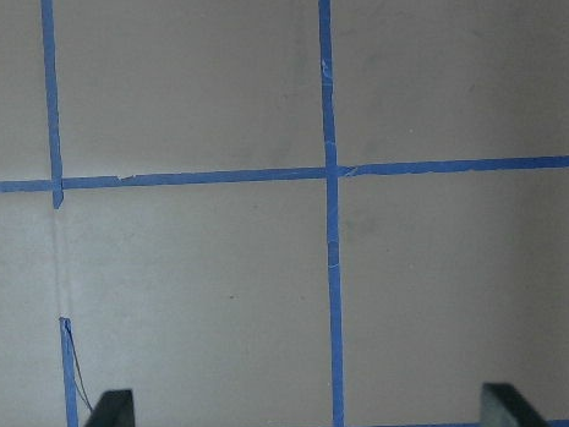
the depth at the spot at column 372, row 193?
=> Roughly 51.0 centimetres from the viewpoint.
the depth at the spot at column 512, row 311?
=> Roughly 52.4 centimetres from the viewpoint.
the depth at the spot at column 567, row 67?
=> Roughly 50.0 centimetres from the viewpoint.
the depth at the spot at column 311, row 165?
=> Roughly 50.6 centimetres from the viewpoint.
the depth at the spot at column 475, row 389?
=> Roughly 53.2 centimetres from the viewpoint.
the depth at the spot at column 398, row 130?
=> Roughly 50.4 centimetres from the viewpoint.
